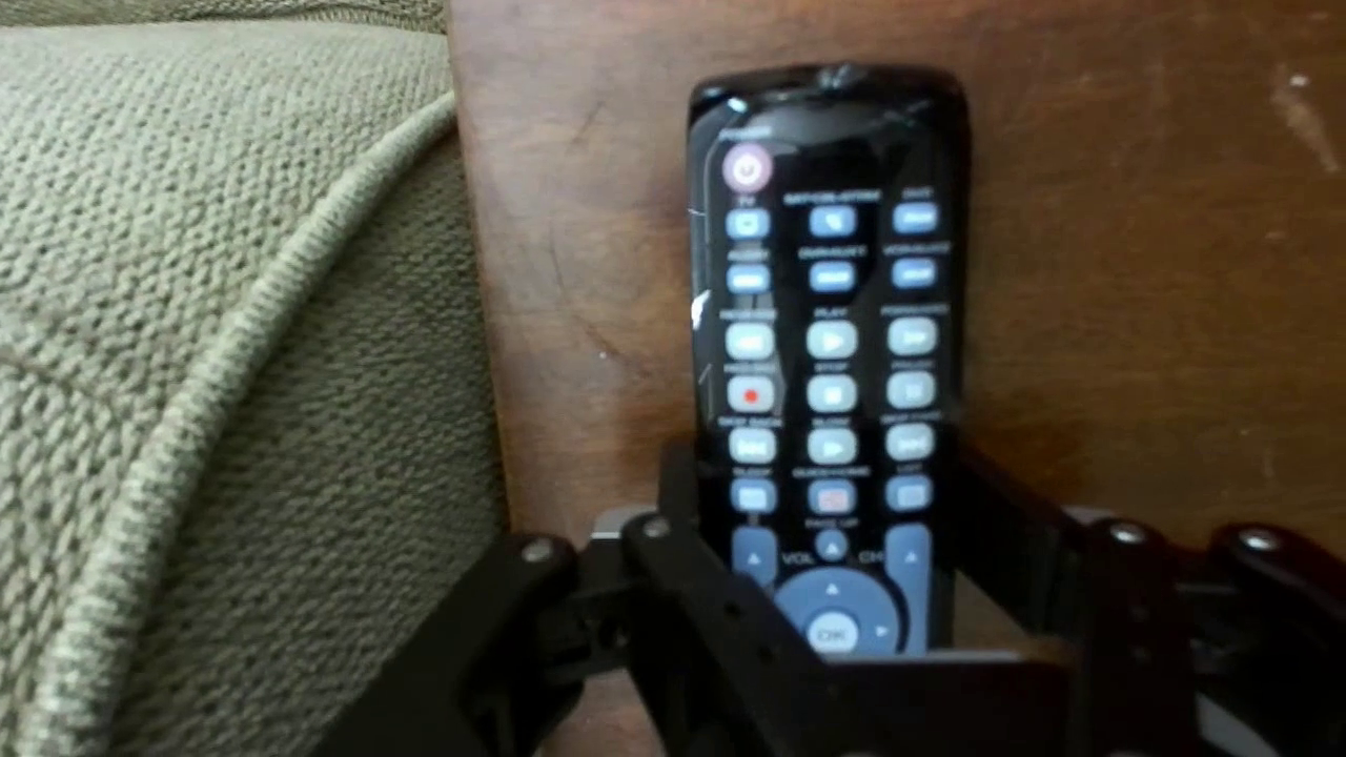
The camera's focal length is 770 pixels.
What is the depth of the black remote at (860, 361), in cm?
13.9
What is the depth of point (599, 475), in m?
0.179
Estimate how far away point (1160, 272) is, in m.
0.154
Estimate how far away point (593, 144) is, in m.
0.162
